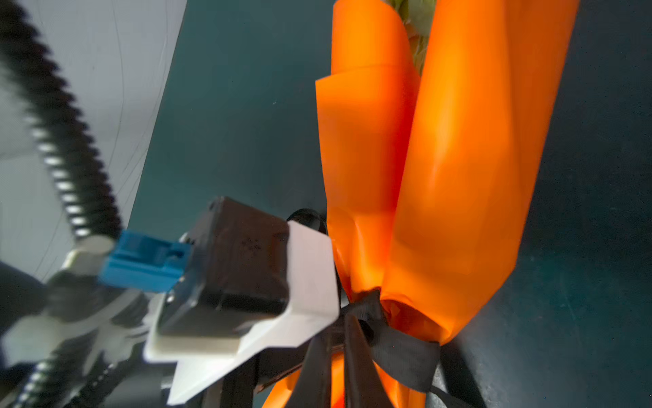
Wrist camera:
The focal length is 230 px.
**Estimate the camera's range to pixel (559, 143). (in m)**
About 0.170 m

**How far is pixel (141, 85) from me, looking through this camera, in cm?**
About 50.2 cm

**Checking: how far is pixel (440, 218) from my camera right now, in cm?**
About 11.5 cm

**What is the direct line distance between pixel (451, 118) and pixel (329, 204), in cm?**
About 8.7 cm

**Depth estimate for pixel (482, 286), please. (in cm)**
About 12.5 cm

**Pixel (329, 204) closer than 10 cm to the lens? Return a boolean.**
False

